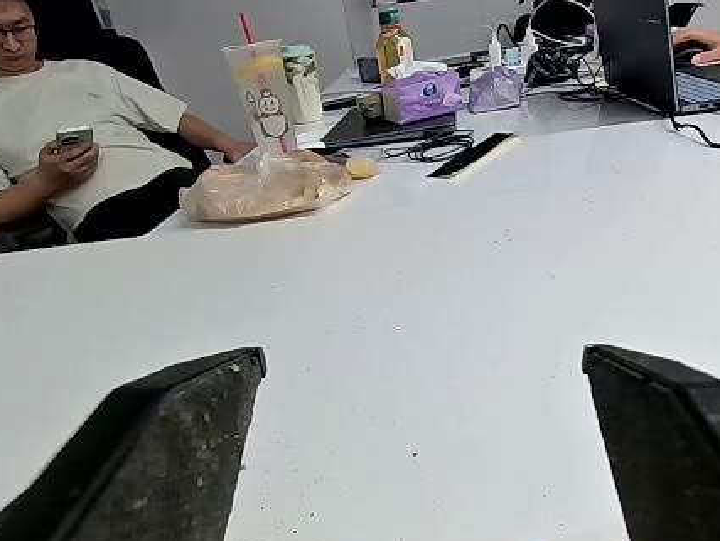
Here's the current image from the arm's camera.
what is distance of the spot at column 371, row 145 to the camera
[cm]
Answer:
88.8 centimetres
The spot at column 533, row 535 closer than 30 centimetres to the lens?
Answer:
Yes
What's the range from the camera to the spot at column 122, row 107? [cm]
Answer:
128.0 centimetres
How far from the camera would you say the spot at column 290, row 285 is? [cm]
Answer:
45.8 centimetres
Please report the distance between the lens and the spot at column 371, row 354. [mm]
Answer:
333 millimetres
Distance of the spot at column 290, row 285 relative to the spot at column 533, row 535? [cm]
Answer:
31.0 centimetres
